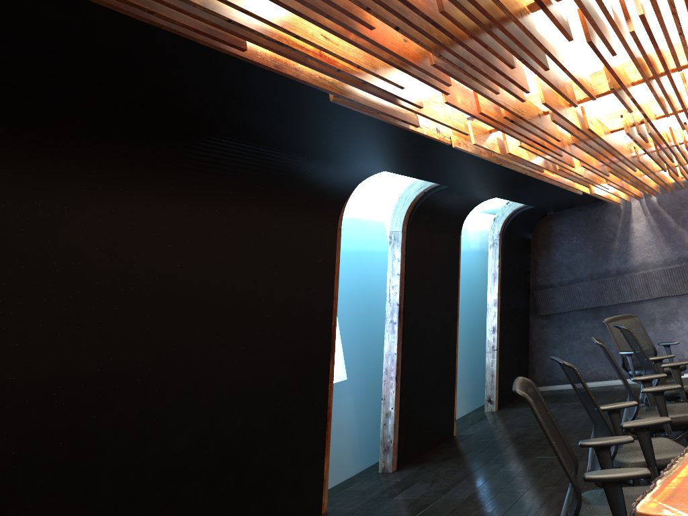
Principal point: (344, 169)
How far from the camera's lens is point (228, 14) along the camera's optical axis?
7.73ft

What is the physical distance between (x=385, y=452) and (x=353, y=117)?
14.9 ft

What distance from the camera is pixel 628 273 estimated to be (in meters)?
10.1

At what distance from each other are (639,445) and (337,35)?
345 centimetres

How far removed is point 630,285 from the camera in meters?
10.00

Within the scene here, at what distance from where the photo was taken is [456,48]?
3036 mm

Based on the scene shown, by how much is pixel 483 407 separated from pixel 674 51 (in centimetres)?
798

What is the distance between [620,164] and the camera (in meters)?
6.85

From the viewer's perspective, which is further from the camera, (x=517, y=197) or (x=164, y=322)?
(x=517, y=197)

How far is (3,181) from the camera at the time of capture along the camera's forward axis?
3.26 m

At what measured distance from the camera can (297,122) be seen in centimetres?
401

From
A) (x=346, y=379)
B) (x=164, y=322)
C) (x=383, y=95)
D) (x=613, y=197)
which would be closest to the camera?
(x=383, y=95)

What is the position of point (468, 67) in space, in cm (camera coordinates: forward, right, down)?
(335, 71, -58)

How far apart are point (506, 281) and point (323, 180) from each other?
569 cm

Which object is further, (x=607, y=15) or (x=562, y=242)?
(x=562, y=242)

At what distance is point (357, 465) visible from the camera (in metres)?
6.99

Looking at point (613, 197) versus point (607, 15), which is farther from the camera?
point (613, 197)

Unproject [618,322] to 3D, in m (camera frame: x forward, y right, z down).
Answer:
(7.78, 3.63, 2.02)

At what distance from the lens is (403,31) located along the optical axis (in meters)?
2.71

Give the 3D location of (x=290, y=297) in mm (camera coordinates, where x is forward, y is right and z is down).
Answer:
(5273, -478, 1149)

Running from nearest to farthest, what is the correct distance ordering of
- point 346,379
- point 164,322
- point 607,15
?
point 607,15 < point 164,322 < point 346,379

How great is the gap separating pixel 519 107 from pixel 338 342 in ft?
14.2

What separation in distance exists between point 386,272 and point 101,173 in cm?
574
